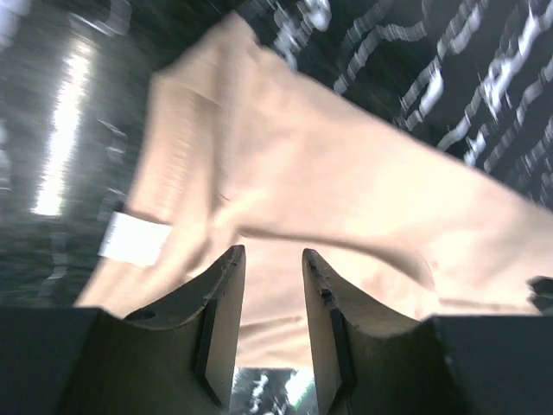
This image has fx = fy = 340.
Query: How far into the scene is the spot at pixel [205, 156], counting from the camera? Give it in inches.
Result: 7.8 inches
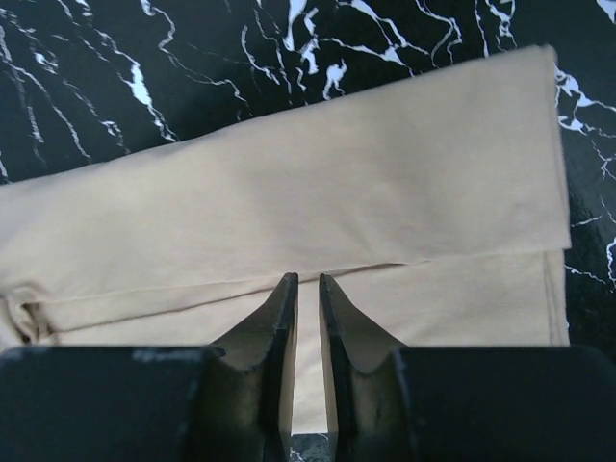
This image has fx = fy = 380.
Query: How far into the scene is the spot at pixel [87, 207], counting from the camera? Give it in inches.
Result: 11.0 inches
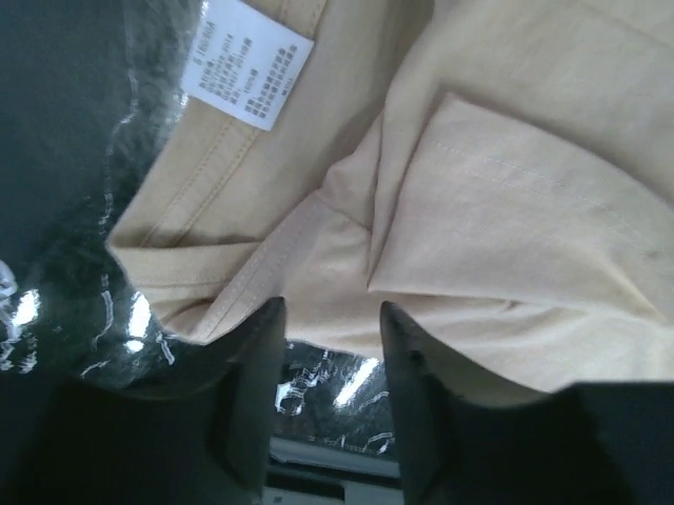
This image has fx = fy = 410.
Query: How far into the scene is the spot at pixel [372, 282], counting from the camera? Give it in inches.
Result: 6.4 inches
